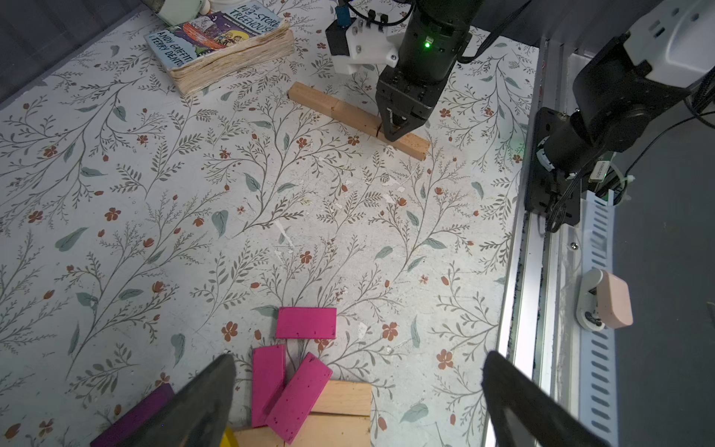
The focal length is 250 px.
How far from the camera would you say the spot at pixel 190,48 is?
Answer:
37.6 cm
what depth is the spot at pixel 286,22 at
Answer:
40.1 cm
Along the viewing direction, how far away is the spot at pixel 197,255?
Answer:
28.6 cm
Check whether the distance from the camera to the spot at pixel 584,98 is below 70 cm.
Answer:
yep
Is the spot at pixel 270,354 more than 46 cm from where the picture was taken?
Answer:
nope
